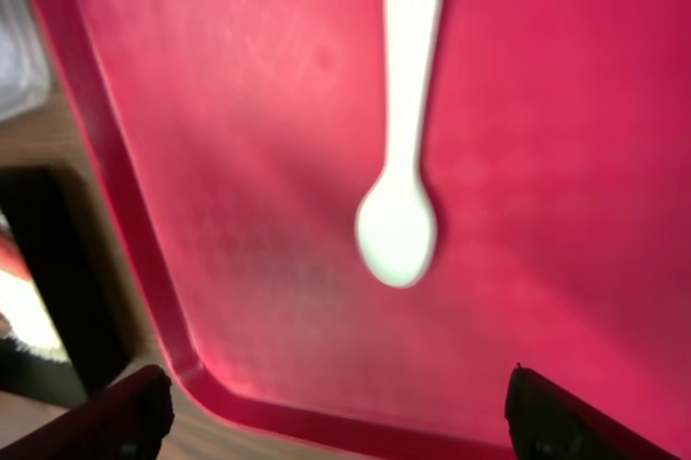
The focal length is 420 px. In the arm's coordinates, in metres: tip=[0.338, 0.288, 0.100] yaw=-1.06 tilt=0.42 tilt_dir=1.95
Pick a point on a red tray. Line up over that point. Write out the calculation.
Red tray: pixel (590, 150)
Spot straight below the gripper: (429, 243)
Gap right in the picture ~ 0.051 m
Gap up in the picture ~ 0.041 m
Picture right, in the arm's axes = (cos(yaw), sin(yaw)) = (cos(-1.06), sin(-1.06)) = (0.489, -0.872)
Picture up, in the arm's axes = (-sin(yaw), cos(yaw)) = (0.872, 0.489)
Move = gap right * picture right + gap up * picture up = 0.051 * (0.489, -0.872) + 0.041 * (0.872, 0.489) = (0.061, -0.024) m
New position = tip + move = (0.338, 0.288) + (0.061, -0.024) = (0.399, 0.264) m
Length of the move = sqrt(0.061**2 + (-0.024)**2) = 0.066 m
Lined up already (within 0.02 m)? 0.066 >= 0.02, so no
